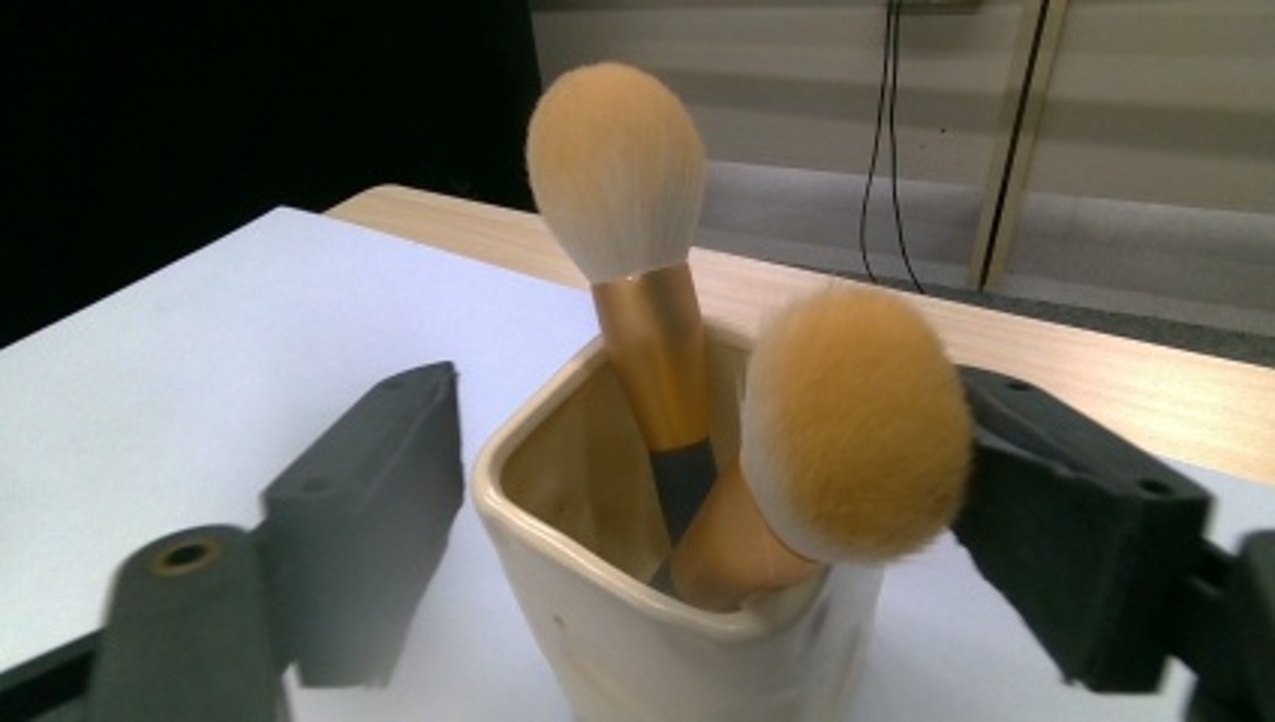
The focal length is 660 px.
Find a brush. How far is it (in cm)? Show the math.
Pixel: (837, 488)
Edge pixels: (741, 428), (953, 512)
Span in the image = sqrt((953 - 741)**2 + (512 - 428)**2) = 228 px
Actual span ~ 2.7 cm
Depth = focal length * actual span / span in the image = 660 * 2.7 / 228 = 7.8 cm
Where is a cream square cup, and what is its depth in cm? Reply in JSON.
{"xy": [654, 660], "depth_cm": 12.9}
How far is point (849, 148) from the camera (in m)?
1.354
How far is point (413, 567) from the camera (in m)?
0.081
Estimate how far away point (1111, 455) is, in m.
0.067
